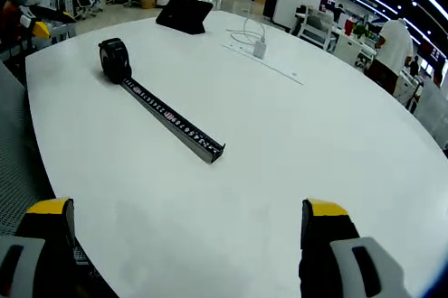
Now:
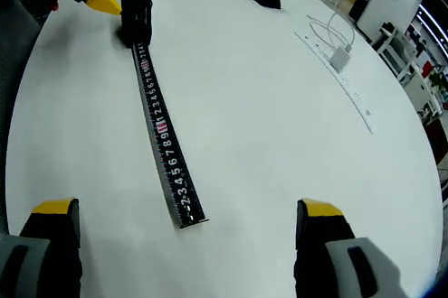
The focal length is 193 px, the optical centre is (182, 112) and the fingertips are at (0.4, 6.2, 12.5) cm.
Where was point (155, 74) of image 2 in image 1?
[147, 92]
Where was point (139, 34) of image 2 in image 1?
[122, 74]
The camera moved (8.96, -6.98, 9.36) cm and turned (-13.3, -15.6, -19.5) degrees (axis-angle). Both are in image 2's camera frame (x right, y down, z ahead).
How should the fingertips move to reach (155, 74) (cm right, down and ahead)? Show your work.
Same point in image 1: (147, 92)
Lens distortion: small
With the camera's turn undone = (147, 92) rotated by (13.3, 15.6, 19.5) degrees = (216, 43)
Parallax in x = 216 − 155 = 61 px
Pixels from centre = 216 − 182 = 34 px
Depth = (focal length × move right − pixels from centre × move ahead) / parallax = (193 × 8.96 − 34 × 9.36) / 61 = (1729.28 − 318.24) / 61 = 1411.04 / 61 = 23.1 cm
Right of the camera ≈ -3.3 cm
Down from the camera ≈ -4.7 cm
From the fingertips = (right, down, depth) − fingertips = (-3.3, -4.7, 23.1) − (0.4, 6.2, 12.5) = (-3.7, -10.9, 10.6) cm
Between the fingers? no
